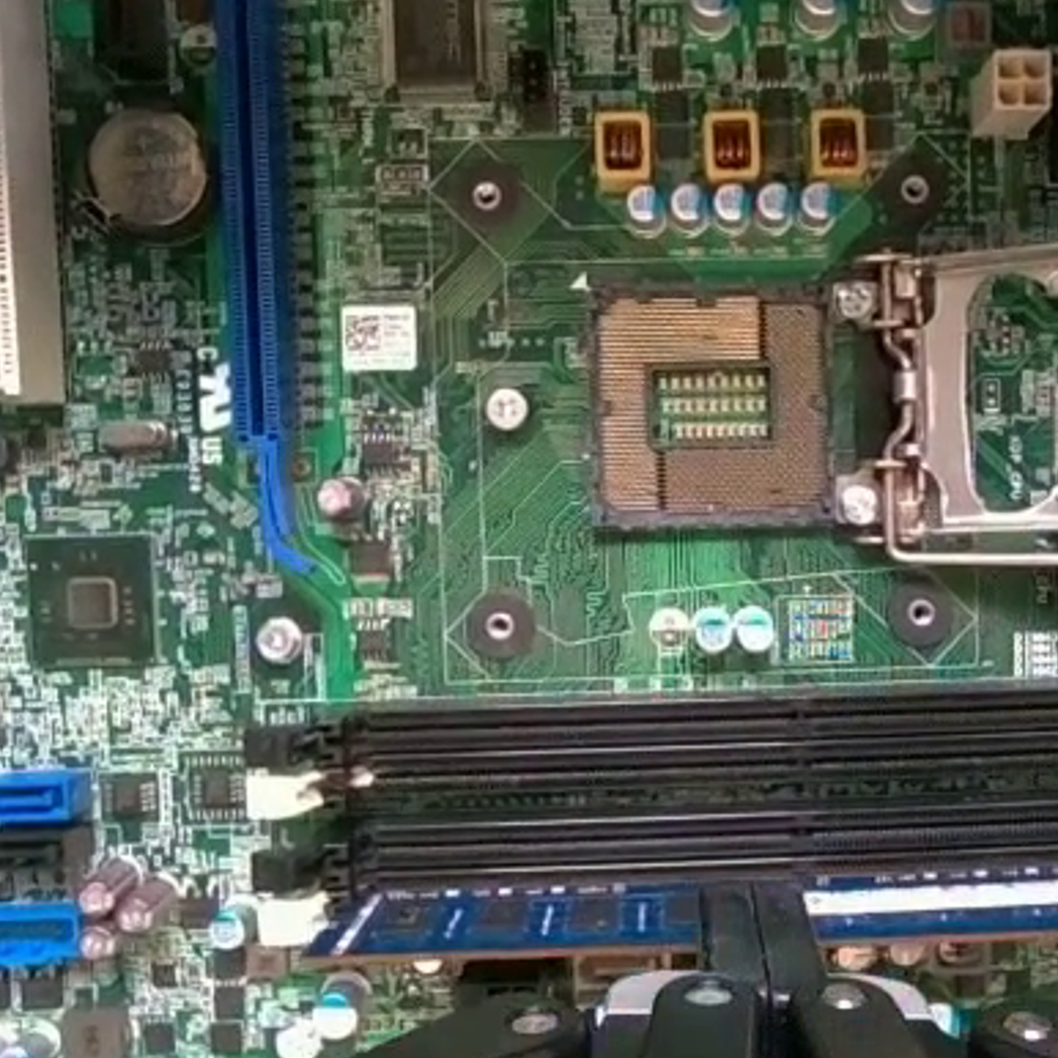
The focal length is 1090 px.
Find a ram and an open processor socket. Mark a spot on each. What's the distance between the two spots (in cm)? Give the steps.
Ram: at (541, 919), depth ~ 18.0 cm
Open processor socket: at (703, 407), depth ~ 19.1 cm
Offset in the image plane ~ 9.1 cm
Depth offset = 19.1 - 18.0 = 1.1 cm
Total distance = sqrt(offset in the image plane**2 + depth offset**2) = sqrt(9.1**2 + 1.1**2) = 9.2 cm
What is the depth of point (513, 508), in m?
0.191
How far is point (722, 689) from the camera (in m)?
0.193
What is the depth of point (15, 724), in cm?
19.1
